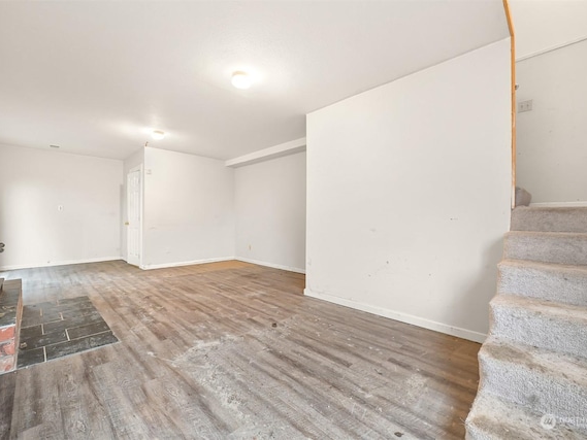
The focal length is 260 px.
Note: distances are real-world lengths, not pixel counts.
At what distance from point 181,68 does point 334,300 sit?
3136 mm

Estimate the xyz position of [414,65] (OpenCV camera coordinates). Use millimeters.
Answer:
(1175, -1510, 2564)

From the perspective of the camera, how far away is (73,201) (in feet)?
19.2

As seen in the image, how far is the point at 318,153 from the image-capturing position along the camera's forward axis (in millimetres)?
3553

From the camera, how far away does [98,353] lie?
2.04 m

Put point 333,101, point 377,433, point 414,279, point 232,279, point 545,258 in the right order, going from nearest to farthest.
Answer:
point 377,433
point 545,258
point 414,279
point 333,101
point 232,279

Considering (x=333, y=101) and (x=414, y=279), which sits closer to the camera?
(x=414, y=279)

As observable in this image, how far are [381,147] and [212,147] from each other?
12.5 ft

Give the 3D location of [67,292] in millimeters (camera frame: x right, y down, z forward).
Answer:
(-3287, 1050, 3684)

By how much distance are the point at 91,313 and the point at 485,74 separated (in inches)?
181

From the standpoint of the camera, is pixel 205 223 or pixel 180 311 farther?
pixel 205 223

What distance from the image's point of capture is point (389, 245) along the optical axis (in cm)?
288

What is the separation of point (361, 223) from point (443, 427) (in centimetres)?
203

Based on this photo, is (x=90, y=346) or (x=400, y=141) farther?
(x=400, y=141)

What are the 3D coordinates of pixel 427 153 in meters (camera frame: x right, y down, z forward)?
(1.33, -0.67, 2.61)

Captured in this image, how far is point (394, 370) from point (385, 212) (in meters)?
1.58

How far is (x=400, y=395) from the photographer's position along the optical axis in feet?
5.32

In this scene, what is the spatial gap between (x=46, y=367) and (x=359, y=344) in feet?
7.90

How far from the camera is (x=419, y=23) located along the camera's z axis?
2.00 metres

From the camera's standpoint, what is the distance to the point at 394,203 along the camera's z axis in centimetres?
285

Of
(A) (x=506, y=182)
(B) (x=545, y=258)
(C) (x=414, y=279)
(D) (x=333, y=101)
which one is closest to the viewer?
(B) (x=545, y=258)

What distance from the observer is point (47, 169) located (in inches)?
219

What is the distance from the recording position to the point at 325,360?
79.1 inches
